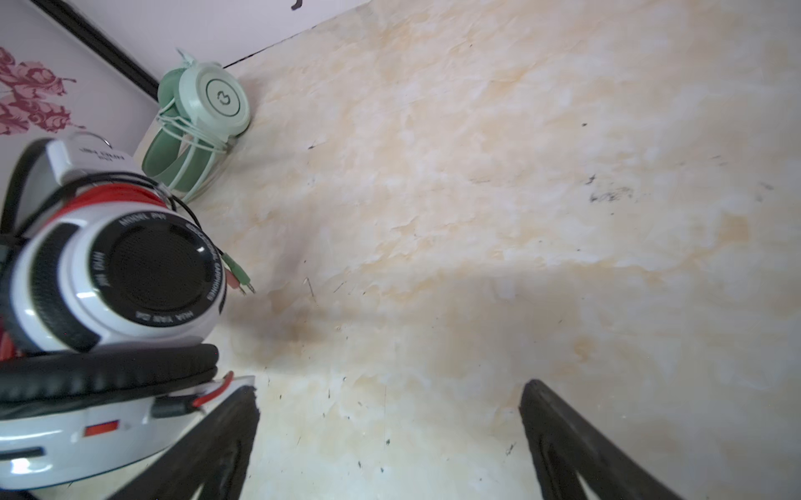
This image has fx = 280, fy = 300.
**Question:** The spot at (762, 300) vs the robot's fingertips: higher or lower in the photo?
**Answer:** higher

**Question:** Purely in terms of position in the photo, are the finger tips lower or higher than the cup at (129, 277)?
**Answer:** lower

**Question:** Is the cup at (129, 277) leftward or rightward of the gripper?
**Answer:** left

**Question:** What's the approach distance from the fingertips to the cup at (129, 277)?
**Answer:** 6.5cm

